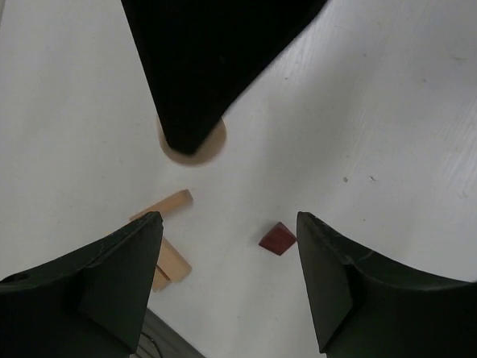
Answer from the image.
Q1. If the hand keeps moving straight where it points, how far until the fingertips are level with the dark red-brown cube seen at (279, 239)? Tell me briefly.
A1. About 88 mm.

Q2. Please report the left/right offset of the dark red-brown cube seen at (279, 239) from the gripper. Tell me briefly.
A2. I'd say 50 mm right.

